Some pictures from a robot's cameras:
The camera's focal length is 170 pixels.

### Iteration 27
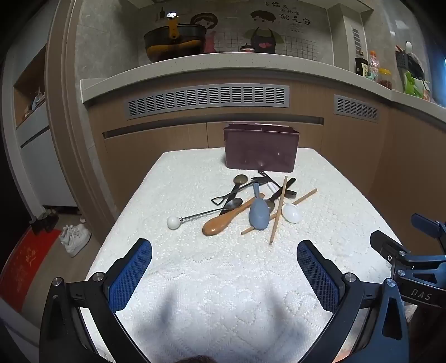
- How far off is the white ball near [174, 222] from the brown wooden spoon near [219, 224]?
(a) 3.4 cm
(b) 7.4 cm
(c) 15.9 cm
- (b) 7.4 cm
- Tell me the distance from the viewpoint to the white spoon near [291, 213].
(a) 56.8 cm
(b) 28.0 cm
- (b) 28.0 cm
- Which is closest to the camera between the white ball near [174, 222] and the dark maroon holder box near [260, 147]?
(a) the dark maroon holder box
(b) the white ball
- (b) the white ball

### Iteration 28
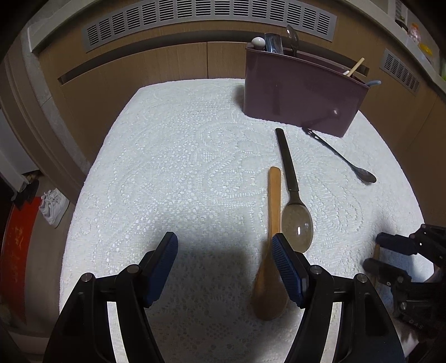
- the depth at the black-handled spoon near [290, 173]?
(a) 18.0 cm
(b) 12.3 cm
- (a) 18.0 cm
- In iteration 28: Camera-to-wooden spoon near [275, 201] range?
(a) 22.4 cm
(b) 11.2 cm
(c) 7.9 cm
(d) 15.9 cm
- (d) 15.9 cm
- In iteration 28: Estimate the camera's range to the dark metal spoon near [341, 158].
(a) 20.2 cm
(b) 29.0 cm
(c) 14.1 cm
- (a) 20.2 cm
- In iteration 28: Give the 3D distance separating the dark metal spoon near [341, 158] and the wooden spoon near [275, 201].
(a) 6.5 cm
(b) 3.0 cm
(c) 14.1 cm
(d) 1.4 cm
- (c) 14.1 cm
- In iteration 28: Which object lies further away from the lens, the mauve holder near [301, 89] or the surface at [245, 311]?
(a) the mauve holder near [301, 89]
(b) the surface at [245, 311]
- (a) the mauve holder near [301, 89]
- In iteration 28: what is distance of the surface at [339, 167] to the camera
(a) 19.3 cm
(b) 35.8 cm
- (a) 19.3 cm
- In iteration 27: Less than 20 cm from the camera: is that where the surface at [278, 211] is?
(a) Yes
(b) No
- (b) No
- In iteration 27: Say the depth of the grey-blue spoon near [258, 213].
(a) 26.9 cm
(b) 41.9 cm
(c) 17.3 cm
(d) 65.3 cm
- (a) 26.9 cm
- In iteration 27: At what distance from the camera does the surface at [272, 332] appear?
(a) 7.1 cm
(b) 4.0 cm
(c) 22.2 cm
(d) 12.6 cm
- (d) 12.6 cm
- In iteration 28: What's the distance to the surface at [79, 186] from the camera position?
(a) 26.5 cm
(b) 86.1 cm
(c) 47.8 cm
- (c) 47.8 cm
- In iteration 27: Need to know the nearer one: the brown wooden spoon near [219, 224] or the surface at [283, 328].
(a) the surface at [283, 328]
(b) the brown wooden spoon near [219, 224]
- (a) the surface at [283, 328]
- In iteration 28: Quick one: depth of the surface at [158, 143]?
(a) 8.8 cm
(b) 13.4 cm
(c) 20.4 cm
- (c) 20.4 cm
